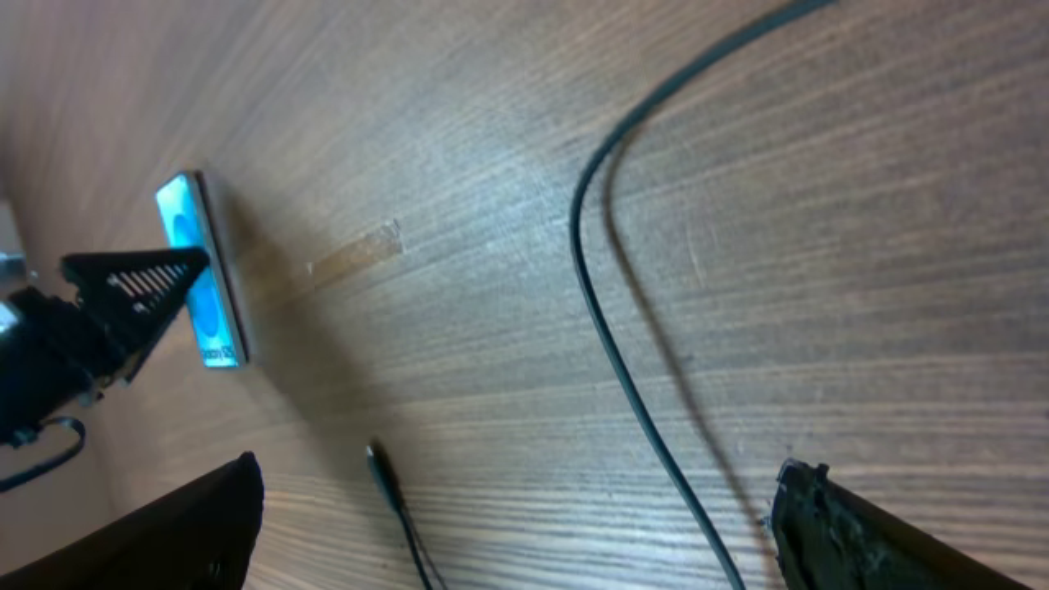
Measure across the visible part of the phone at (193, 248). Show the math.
Physical size: about 14.3 cm
Opposite edges: (175, 177), (224, 366)
Size in pixels = sqrt((224 - 175)^2 + (366 - 177)^2) = 195 px
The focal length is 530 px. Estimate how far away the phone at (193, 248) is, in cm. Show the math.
Distance from the camera = focal length * physical size / size in pixels = 530 * 14.3 / 195 = 38.9 cm
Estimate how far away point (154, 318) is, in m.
0.325
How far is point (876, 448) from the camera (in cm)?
15.2
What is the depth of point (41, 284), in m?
0.749
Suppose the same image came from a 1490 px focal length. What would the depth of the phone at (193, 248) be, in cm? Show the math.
Distance from the camera = focal length * physical size / size in pixels = 1490 * 14.3 / 195 = 109.3 cm
